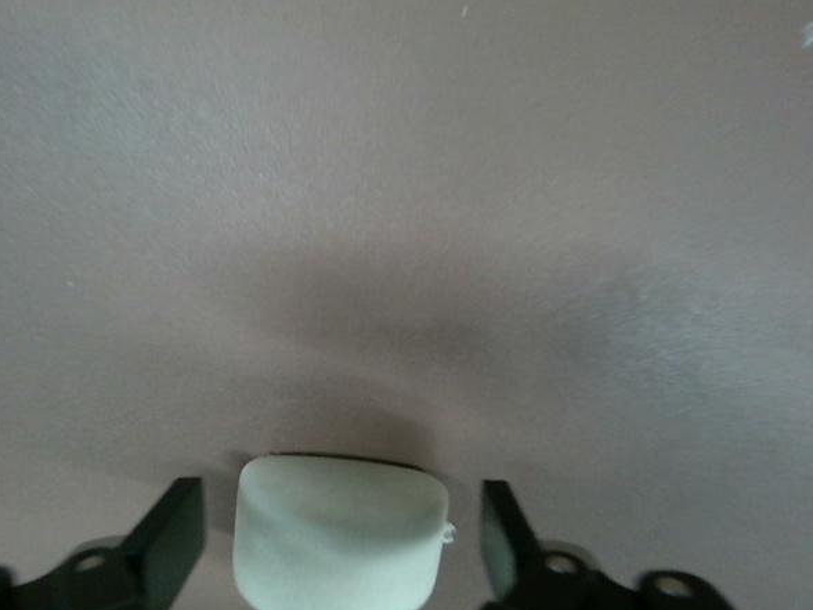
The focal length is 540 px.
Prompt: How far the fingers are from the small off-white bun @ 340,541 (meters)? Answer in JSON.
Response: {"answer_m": 0.026}

